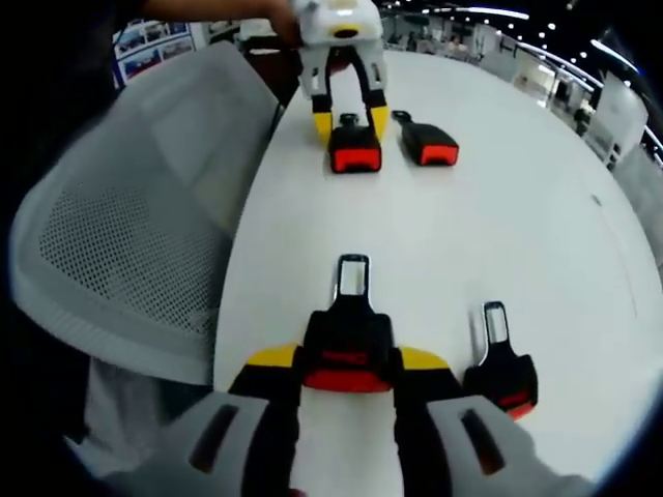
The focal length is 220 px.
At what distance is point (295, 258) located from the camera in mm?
163

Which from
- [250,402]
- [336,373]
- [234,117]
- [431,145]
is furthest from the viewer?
[234,117]

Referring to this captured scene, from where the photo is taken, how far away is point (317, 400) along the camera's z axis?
4.33 inches

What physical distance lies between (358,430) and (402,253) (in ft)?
0.415

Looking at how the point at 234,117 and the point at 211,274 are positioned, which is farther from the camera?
the point at 234,117

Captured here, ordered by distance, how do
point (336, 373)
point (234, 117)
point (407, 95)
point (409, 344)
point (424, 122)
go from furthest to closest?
1. point (407, 95)
2. point (424, 122)
3. point (234, 117)
4. point (409, 344)
5. point (336, 373)

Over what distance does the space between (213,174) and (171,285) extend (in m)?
0.129

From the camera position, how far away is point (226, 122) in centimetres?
21.4

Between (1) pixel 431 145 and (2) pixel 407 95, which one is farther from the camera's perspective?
(2) pixel 407 95

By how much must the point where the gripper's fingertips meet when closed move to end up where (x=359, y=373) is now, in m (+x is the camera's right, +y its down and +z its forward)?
(0.007, -0.001, -0.026)

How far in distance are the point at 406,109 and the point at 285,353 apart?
386 millimetres

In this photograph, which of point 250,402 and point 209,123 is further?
point 209,123

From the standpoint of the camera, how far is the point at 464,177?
0.201 meters

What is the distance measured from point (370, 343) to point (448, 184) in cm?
17.4

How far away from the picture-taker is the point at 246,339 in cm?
13.2

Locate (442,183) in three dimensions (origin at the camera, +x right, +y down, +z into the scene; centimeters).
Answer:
(10.5, -7.1, 19.6)

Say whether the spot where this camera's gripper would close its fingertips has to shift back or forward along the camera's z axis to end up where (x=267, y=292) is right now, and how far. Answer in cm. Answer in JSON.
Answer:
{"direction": "forward", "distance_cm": 2.4}

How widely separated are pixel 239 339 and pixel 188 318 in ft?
0.144

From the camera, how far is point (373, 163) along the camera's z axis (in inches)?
7.53

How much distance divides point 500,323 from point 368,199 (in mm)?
151

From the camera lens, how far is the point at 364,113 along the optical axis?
0.960ft

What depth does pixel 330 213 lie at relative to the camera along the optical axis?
0.183 m

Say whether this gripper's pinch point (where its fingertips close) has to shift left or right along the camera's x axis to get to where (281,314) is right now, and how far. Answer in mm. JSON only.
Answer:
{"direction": "left", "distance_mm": 43}

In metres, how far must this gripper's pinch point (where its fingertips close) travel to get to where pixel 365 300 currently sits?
0.036

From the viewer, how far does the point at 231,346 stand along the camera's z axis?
129mm

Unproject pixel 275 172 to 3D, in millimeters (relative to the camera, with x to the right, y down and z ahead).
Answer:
(-70, -89, 222)

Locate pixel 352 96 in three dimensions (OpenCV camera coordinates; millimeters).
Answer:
(27, -302, 343)
